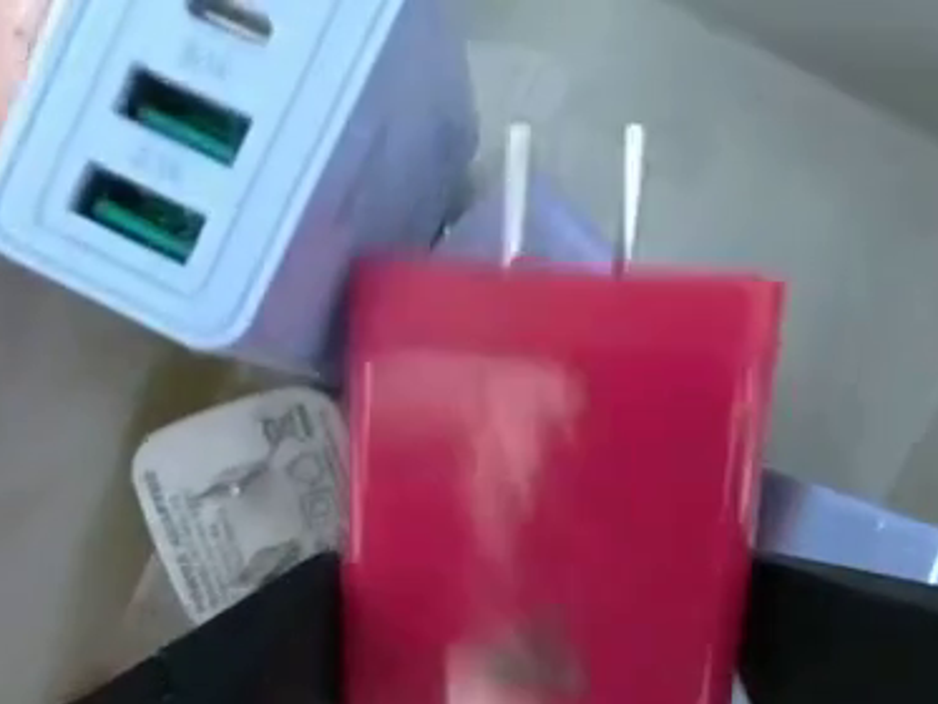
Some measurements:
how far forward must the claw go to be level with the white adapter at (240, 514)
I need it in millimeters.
About 8 millimeters.
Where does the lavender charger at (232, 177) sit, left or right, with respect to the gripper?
Left.
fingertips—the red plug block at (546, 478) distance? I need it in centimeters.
About 2.6 centimeters.
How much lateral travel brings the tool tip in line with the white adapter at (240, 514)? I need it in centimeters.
Left: 4.2 centimeters.
